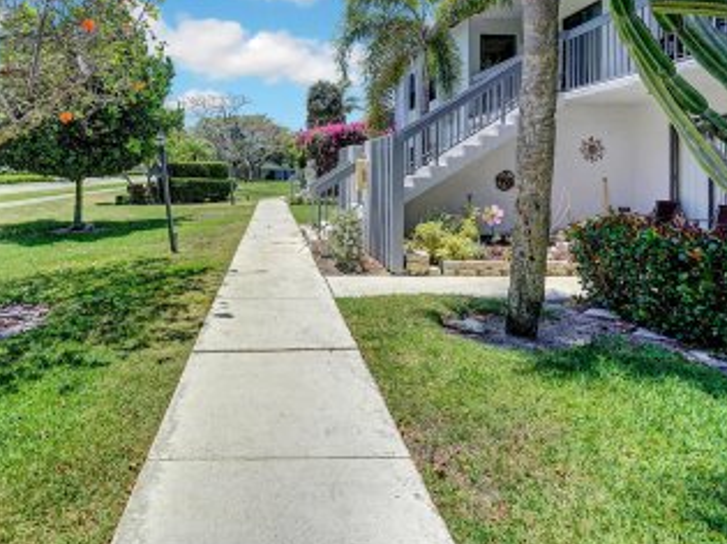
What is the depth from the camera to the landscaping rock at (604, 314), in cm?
733.6
